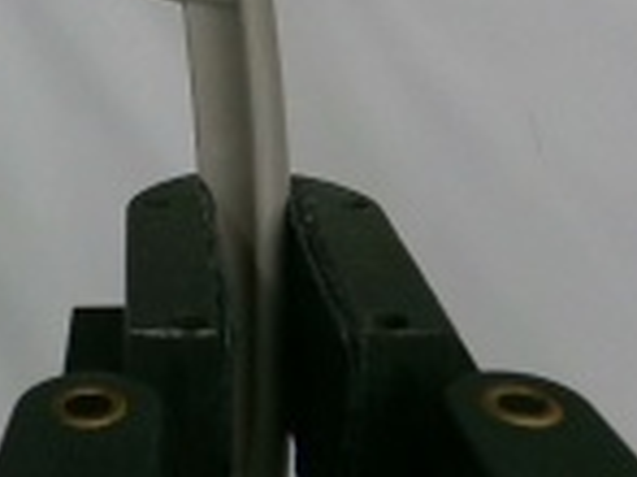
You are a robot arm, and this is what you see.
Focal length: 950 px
> Please compute the straight-line distance between the surface at (582, 88) and the surface at (106, 192).
7.2 inches
> camera to the surface at (383, 422) distance pls
3.1 inches
> How do the surface at (630, 192) and the surface at (418, 379) compare, which is closer to the camera?
the surface at (418, 379)
> How far away does the surface at (279, 318) sit from the point where this was shot?
3.6 inches
> How much further from the lens than the surface at (106, 192) is the surface at (370, 62)?
2.2 inches
